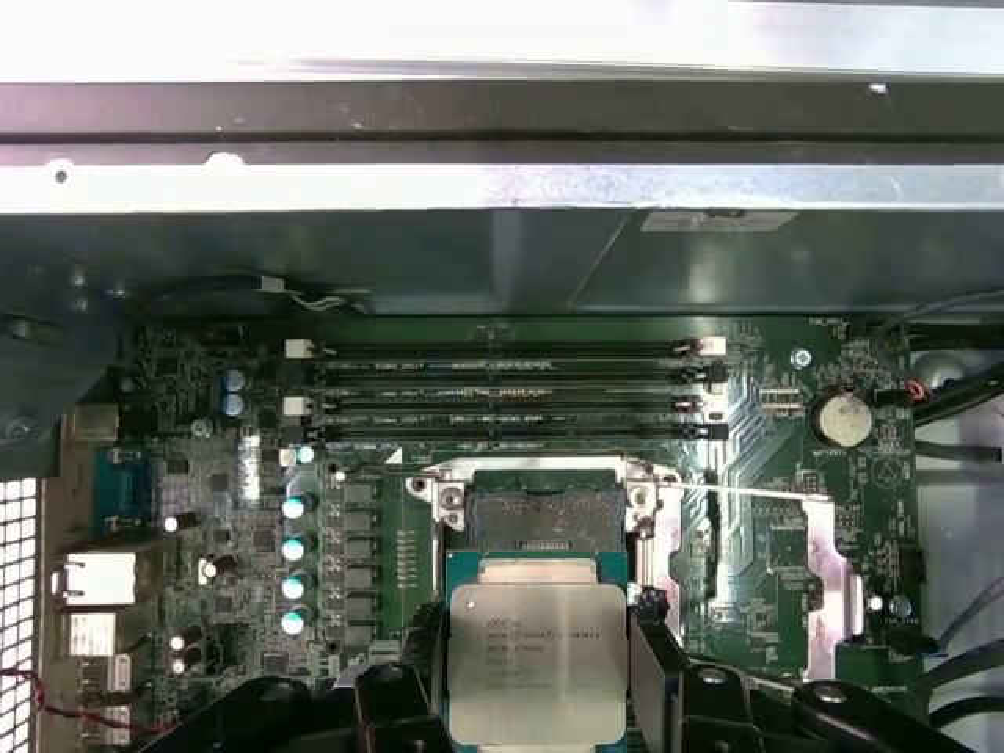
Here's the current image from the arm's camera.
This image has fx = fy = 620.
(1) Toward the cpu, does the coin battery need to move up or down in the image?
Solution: down
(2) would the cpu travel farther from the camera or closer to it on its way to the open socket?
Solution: farther
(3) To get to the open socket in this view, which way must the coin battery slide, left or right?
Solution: left
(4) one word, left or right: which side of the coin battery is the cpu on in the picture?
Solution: left
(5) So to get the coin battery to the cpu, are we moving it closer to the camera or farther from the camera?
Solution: closer
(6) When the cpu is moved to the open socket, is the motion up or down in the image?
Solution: up
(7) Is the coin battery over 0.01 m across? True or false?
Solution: true
